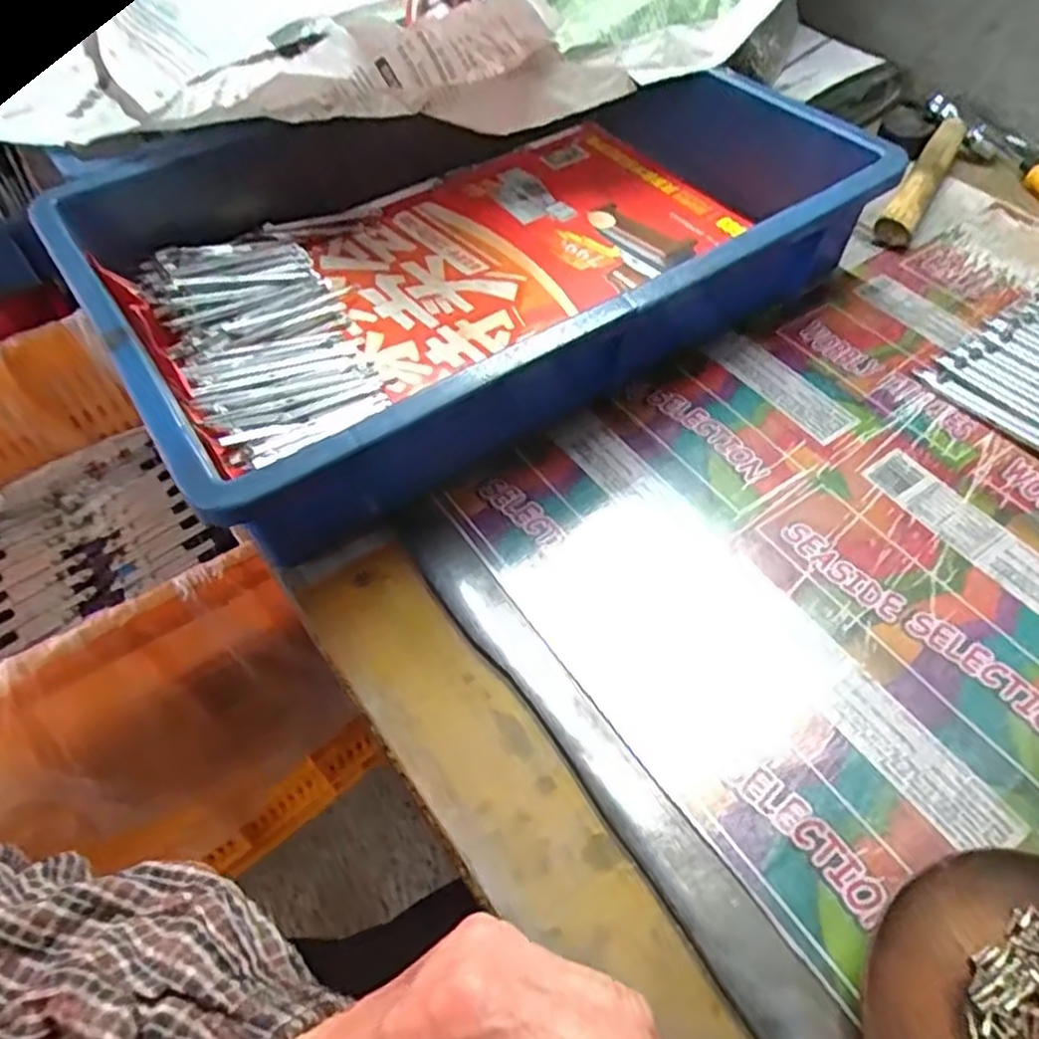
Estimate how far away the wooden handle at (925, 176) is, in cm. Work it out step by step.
Edges: (955, 118), (884, 247)
Actual size ≈ 10.3 cm
Size in the image = √((955 - 884)² + (247 - 118)²) = 147 px
Focal length ≈ 740 px
Depth = focal length × actual size / size in the image = 740 × 10.3 / 147 = 51.9 cm
